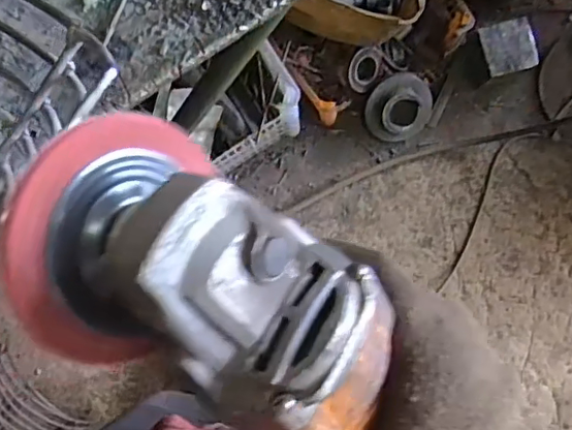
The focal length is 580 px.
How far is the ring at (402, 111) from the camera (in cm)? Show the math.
Edges: (399, 72), (399, 142)
Real size ~ 14.0 cm
Size in pixels = 142 - 72 = 70 px
Depth = focal length * real size / size in pixels = 580 * 14.0 / 70 = 116.0 cm
